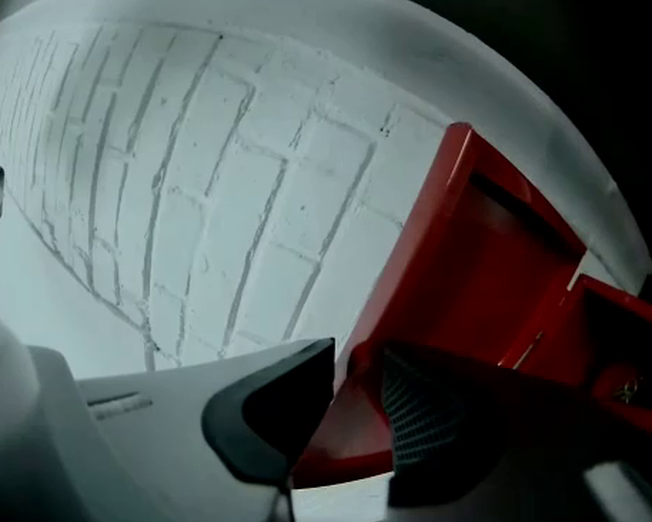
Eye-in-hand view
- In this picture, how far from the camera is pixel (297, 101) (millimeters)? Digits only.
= 157
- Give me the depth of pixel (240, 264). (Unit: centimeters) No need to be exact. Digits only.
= 22
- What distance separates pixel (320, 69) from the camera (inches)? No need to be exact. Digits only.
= 6
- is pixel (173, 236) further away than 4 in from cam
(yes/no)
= Yes.
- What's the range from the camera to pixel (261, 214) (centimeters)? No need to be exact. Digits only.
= 20
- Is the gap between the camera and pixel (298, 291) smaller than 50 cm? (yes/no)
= Yes.
